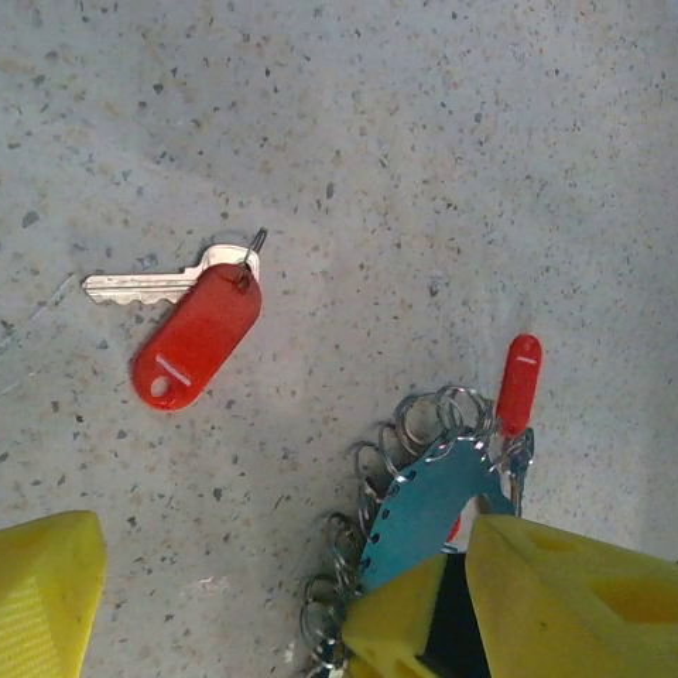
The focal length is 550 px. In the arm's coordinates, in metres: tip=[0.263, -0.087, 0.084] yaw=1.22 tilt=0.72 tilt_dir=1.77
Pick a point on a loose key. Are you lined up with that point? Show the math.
Loose key: at (195, 336)
Where the gripper would land if lowered straight down: (125, 434)
Error right in the image ~ 0.020 m
Error up in the image ~ 0.027 m
Image right, in the arm's axes = (cos(yaw), sin(yaw)) = (cos(1.22), sin(1.22)) = (0.344, 0.939)
Image up, in the arm's axes = (-sin(yaw), cos(yaw)) = (-0.939, 0.344)
Move = error right * image right + error up * image up = 0.020 * (0.344, 0.939) + 0.027 * (-0.939, 0.344) = (-0.018, 0.028) m
Target = tip + move = (0.263, -0.087) + (-0.018, 0.028) = (0.245, -0.059) m
Length of the move = sqrt((-0.018)**2 + 0.028**2) = 0.033 m
Lined up (within 0.02 m)? 0.033 >= 0.02, so no
